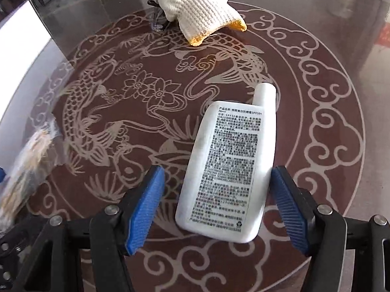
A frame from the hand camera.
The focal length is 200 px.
What does the flat white bottle seen at (x=229, y=171) measure across? No need to be exact.

Around 5 cm across.

How far away does the flat white bottle seen at (x=229, y=171) sit from the point where this was shot? No need to be exact.

Maybe 11 cm.

Give me the range from the camera to the cream knitted glove seen at (x=199, y=5). No need to be exact.

Depth: 18 cm.

What's the straight distance from the cream knitted glove seen at (x=199, y=5) over to the flat white bottle seen at (x=229, y=171)? No need to be exact.

roughly 15 cm

